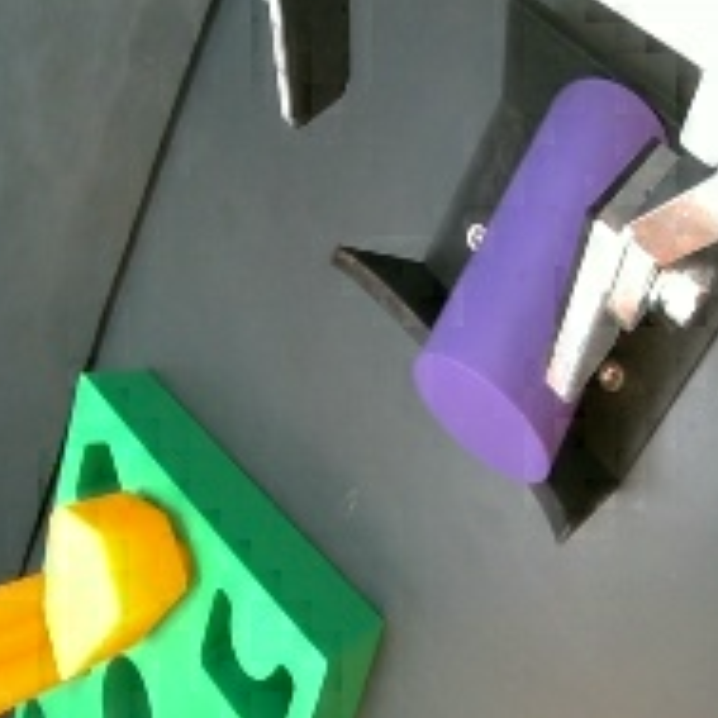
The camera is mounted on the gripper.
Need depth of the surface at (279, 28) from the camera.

Approx. 0.152 meters

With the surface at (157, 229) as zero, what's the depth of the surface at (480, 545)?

Approx. -0.143 meters

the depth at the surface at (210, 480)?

Approx. 0.359 meters

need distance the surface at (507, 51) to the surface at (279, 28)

Approx. 0.135 meters

